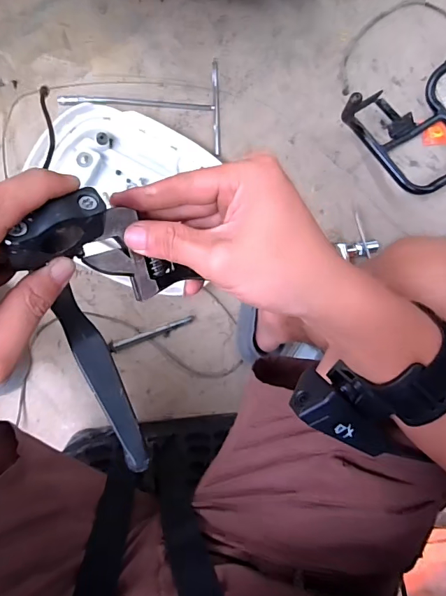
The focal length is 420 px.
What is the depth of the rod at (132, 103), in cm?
75.4
